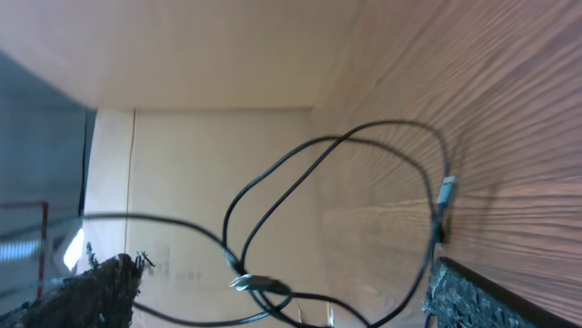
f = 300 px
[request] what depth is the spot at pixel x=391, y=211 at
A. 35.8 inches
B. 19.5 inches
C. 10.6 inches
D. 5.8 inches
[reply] B.
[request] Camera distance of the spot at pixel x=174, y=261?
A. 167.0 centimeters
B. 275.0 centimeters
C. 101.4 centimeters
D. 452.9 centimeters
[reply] C.
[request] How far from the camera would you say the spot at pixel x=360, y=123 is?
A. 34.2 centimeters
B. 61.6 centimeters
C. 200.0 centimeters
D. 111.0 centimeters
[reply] B.
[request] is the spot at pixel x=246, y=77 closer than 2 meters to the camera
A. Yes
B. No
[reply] A.
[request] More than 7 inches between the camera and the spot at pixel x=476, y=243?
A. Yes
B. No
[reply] A.
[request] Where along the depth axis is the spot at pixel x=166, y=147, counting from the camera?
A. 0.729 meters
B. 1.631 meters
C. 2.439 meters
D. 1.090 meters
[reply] D.
